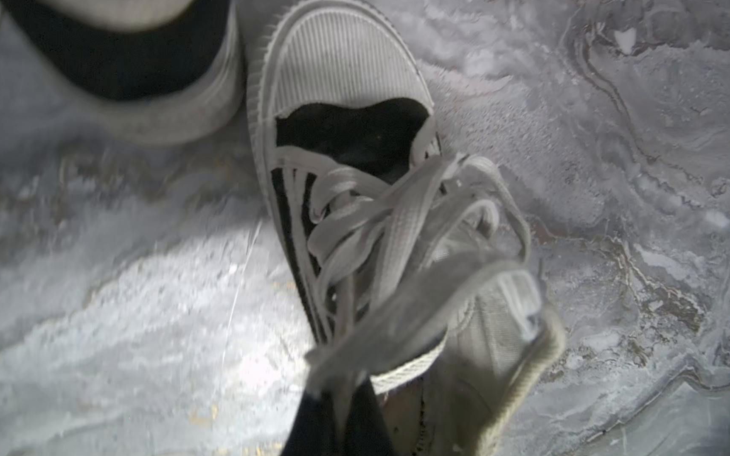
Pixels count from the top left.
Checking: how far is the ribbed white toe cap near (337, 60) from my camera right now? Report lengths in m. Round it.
0.14 m.
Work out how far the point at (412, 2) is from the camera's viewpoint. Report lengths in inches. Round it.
6 in.
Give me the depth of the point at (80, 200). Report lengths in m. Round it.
0.13 m.
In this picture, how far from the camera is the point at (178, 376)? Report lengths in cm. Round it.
15 cm.
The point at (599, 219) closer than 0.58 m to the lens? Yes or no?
Yes.
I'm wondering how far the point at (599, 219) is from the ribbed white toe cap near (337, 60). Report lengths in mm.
225 mm.
